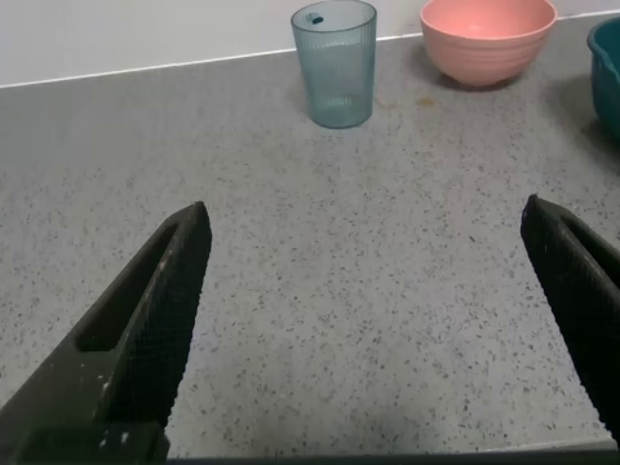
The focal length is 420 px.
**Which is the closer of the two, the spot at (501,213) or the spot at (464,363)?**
The spot at (464,363).

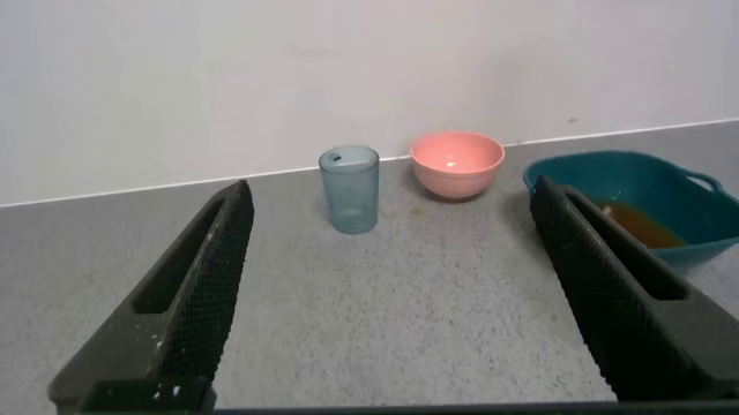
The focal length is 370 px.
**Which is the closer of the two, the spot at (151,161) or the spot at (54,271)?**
The spot at (54,271).

